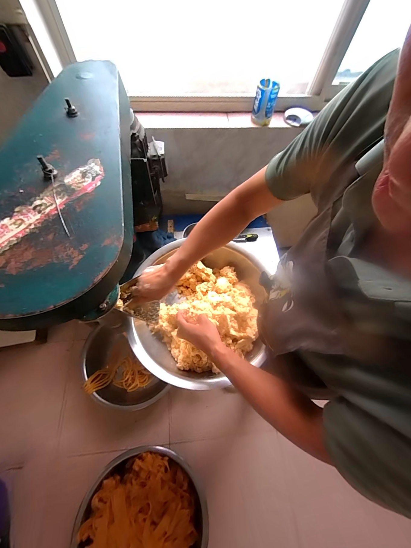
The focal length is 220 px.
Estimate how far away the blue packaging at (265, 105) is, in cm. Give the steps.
Opposite edges: (270, 78), (258, 126)
Actual span ≈ 19.8 cm
Apparent span = sqrt((270 - 258)^2 + (126 - 78)^2) = 49 px
Distance = focal length * actual span / apparent span = 220 * 19.8 / 49 = 88.9 cm
